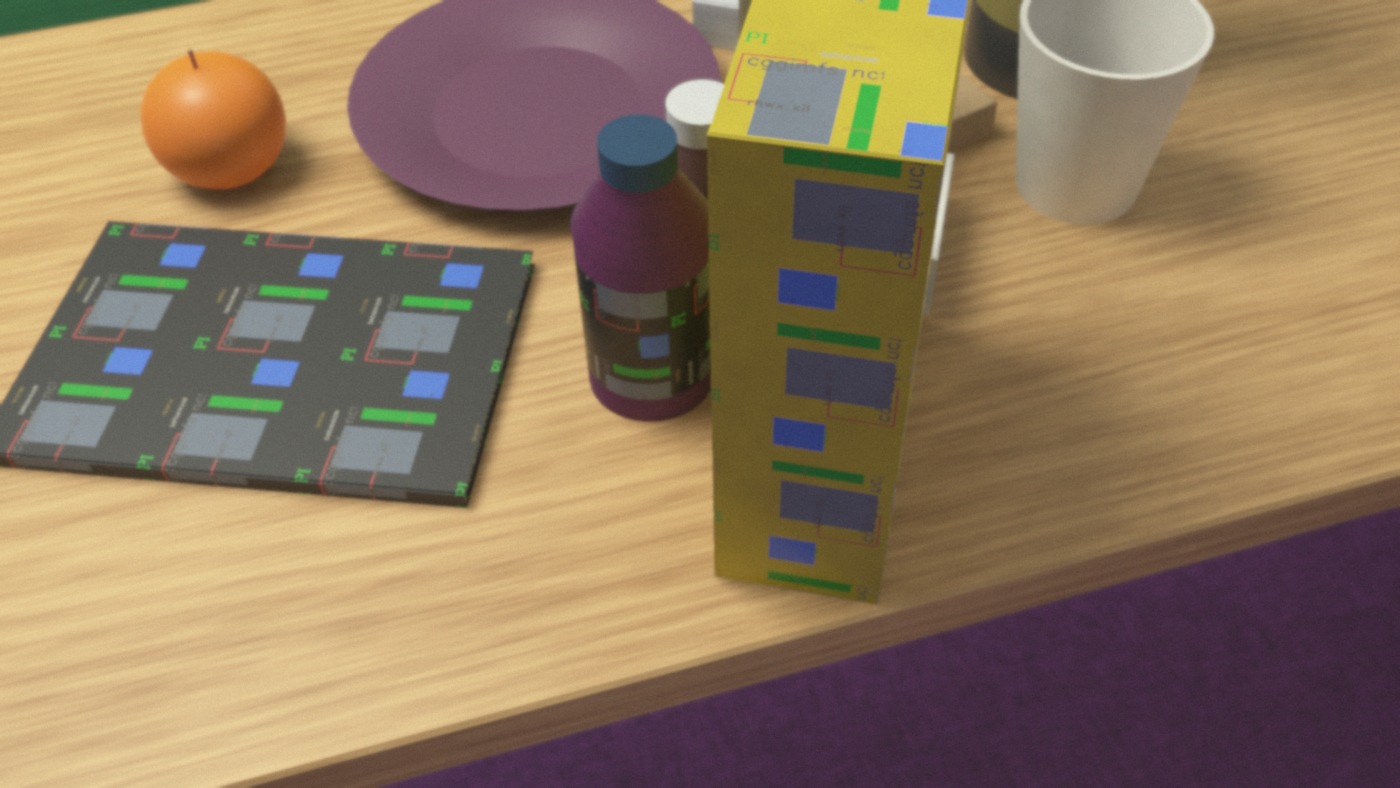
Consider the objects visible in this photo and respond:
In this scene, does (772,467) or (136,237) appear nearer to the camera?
(772,467)

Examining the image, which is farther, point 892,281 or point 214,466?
point 214,466

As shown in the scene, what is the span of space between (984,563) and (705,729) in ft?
3.399

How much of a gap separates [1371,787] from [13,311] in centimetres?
140.1

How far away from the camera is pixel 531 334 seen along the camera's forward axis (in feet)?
2.071

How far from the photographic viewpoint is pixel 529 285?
65.1 centimetres

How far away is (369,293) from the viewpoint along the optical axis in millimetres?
637

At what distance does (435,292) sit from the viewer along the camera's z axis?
0.637 meters

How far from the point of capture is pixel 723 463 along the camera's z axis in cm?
48.7

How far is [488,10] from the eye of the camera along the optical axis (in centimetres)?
77.4

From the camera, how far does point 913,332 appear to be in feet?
1.371

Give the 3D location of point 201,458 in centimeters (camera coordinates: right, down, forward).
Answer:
(-20.7, 2.7, 57.5)

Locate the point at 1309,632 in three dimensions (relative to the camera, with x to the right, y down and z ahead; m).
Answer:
(0.703, 0.275, 1.598)

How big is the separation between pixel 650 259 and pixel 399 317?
15.5cm

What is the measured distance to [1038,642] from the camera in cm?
159.5

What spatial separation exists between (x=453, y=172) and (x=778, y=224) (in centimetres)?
33.4

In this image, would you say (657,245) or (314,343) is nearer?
(657,245)
